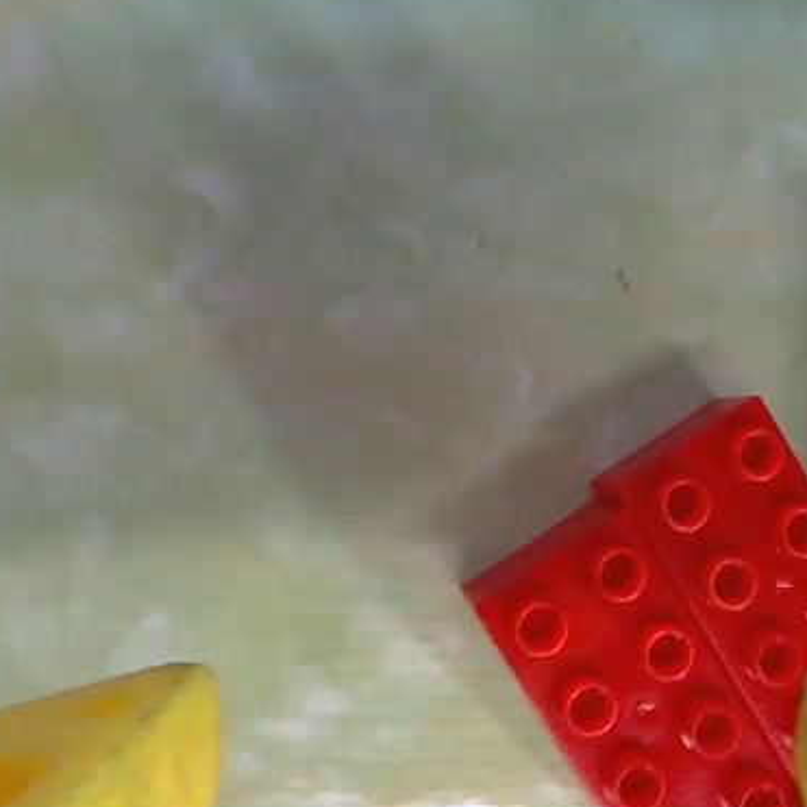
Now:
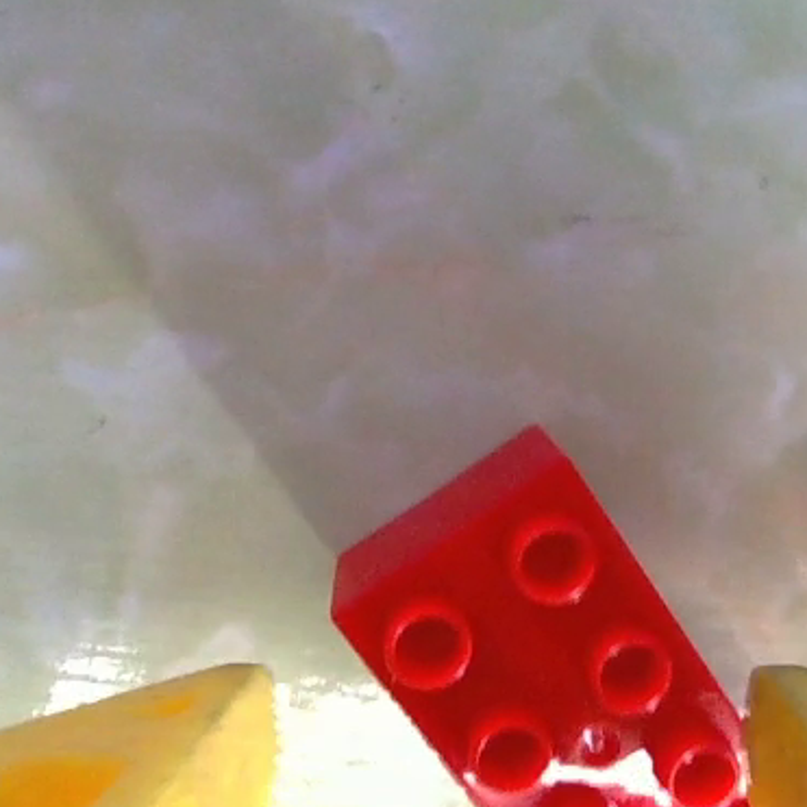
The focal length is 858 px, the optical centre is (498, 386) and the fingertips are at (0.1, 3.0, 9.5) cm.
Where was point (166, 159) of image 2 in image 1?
[68, 294]
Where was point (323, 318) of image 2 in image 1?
[191, 382]
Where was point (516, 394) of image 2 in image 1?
[333, 414]
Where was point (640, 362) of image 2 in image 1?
[418, 379]
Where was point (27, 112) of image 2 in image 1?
out of view
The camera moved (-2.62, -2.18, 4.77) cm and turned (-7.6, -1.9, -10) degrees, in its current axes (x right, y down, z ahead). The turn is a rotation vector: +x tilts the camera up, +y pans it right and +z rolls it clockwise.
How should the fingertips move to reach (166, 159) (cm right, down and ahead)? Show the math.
Match in image 1: (68, 294)
Lens distortion: small
With the camera's turn undone = (68, 294) rotated by (7.6, 1.9, 10) degrees = (124, 107)
Shift in y = 107 - 159 = -52 px
Pixels from centre = 107 - 386 = -279 px
Depth = (focal length * move down - pixels from centre * move ahead) / shift = (858 * (-2.18) - (-279) * 4.77) / (-52) = (-1870.44 - (-1330.83)) / (-52) = -539.61 / (-52) = 10.4 cm
Right of the camera = (x - centre x) * depth / focal length = (166 - 498) * 10.4 / 858 = -4.0 cm
Down from the camera = (y - centre y) * depth / focal length = (159 - 386) * 10.4 / 858 = -2.8 cm
Offset = (right, down, depth) - fingertips = (-4.0, -2.8, 10.4) - (0.1, 3.0, 9.5) = (-4.1, -5.8, 0.9) cm
Between the fingers? no
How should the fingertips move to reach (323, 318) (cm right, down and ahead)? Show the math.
Match in image 1: (191, 382)
Lens distortion: small
With the camera's turn undone = (191, 382) rotated by (7.6, 1.9, 10) degrees = (234, 217)
Shift in y = 217 - 318 = -101 px
Pixels from centre = 217 - 386 = -169 px
Depth = (focal length * move down - pixels from centre * move ahead) / shift = (858 * (-2.18) - (-169) * 4.77) / (-101) = (-1870.44 - (-806.13)) / (-101) = -1064.31 / (-101) = 10.5 cm
Right of the camera = (x - centre x) * depth / focal length = (323 - 498) * 10.5 / 858 = -2.1 cm
Down from the camera = (y - centre y) * depth / focal length = (318 - 386) * 10.5 / 858 = -0.8 cm
Offset = (right, down, depth) - fingertips = (-2.1, -0.8, 10.5) - (0.1, 3.0, 9.5) = (-2.2, -3.8, 1.0) cm
Between the fingers? no
